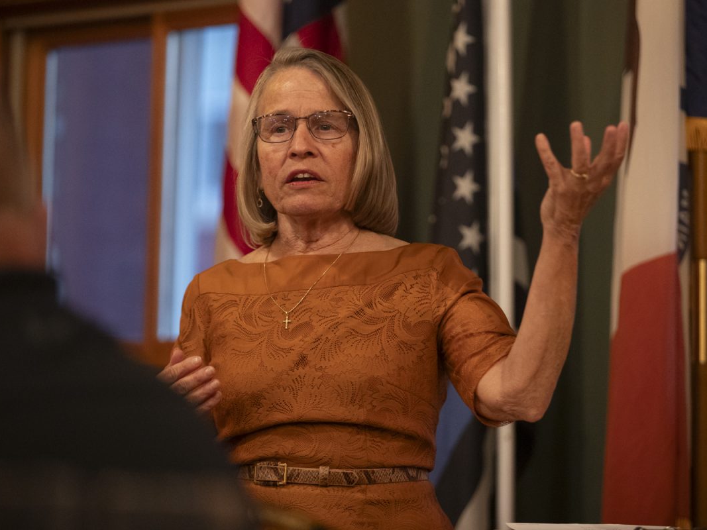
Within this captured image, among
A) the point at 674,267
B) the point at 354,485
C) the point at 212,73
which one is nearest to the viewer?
the point at 354,485

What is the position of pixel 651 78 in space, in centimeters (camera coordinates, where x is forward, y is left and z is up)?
(499, -85, 53)

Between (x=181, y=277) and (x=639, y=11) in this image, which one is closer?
(x=639, y=11)

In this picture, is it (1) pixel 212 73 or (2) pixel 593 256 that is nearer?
(2) pixel 593 256

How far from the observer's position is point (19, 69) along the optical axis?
776 centimetres

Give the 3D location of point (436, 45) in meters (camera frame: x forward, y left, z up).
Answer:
(6.26, -0.30, 0.78)

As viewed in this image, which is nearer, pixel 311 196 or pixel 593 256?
pixel 311 196

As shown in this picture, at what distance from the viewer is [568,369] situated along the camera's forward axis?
5.64m

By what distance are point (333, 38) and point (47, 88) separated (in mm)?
2369

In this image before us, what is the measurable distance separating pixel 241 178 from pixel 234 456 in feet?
2.90

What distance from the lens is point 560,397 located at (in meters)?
5.63

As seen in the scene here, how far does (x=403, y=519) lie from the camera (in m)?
3.44

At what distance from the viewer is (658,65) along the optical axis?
498cm

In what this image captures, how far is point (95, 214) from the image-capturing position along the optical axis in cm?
795

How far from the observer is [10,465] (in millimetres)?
1199

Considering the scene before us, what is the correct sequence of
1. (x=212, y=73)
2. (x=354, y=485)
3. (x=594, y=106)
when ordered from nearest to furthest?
(x=354, y=485) < (x=594, y=106) < (x=212, y=73)

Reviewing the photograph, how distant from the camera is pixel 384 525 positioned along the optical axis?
3404mm

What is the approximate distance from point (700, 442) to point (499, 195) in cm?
97

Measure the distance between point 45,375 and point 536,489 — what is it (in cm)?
458

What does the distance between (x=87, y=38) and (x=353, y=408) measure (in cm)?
454

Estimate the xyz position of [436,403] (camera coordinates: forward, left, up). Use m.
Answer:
(3.72, -0.18, -0.29)

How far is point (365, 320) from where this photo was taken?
3.70 m

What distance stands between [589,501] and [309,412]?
224 cm
